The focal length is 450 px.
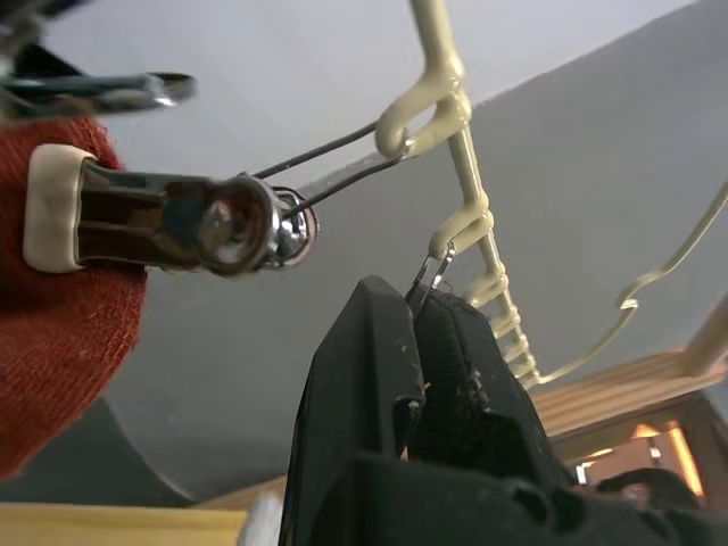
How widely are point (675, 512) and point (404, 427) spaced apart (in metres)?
0.035

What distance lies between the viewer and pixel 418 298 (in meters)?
0.092

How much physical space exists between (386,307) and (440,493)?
0.037 m

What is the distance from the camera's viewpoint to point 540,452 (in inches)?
2.40

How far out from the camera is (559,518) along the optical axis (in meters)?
0.047

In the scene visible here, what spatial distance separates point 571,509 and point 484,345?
0.031 m

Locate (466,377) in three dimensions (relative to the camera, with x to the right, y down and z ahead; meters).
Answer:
(0.016, 0.016, 0.068)

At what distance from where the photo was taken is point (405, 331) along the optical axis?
74mm

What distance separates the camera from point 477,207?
0.109 m

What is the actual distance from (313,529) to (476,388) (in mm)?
30

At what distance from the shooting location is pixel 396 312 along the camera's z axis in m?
0.078

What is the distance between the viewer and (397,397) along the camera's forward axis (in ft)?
0.206

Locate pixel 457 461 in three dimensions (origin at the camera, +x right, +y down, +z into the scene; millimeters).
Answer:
(14, 28, 65)

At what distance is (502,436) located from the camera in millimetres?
63

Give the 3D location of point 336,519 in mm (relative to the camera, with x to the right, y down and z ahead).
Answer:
(-3, 28, 49)

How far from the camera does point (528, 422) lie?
0.064 metres

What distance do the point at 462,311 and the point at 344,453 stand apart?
36mm

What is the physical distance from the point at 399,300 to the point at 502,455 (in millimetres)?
31
